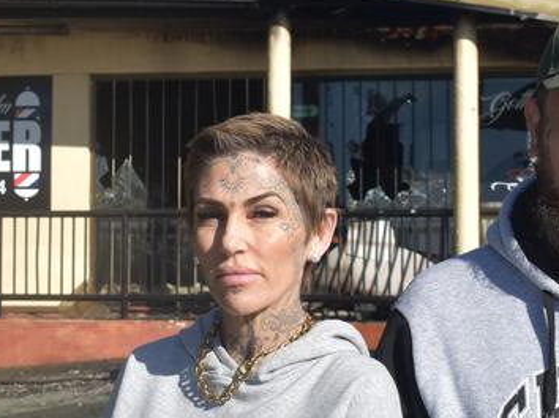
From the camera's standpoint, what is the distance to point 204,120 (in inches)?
545

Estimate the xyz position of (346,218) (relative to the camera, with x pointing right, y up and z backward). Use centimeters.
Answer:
(66, -9, -1219)

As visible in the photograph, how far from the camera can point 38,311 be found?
44.3ft

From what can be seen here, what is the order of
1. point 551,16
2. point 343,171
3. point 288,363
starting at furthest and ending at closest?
point 343,171, point 551,16, point 288,363

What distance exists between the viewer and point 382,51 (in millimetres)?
13205

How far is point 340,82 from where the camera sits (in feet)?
44.5

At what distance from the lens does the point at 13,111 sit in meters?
14.0

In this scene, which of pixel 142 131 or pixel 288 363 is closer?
pixel 288 363

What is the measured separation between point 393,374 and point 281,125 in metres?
0.53

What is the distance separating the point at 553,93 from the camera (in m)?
2.43

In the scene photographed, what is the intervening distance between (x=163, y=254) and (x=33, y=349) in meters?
1.58

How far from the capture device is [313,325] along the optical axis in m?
2.36

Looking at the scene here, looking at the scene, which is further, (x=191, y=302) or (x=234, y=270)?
(x=191, y=302)

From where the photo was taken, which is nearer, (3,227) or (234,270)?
(234,270)

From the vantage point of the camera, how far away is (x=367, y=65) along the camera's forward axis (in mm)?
13265

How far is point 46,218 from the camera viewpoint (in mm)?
13250

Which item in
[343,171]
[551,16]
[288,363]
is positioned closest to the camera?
[288,363]

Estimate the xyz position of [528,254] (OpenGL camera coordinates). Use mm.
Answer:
(496, -91, -2464)

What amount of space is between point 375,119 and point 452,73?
975 mm

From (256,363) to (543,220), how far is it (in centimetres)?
65

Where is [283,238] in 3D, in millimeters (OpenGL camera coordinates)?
(7, -57, -2333)

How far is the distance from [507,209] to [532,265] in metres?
0.20

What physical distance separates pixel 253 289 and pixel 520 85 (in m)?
11.3
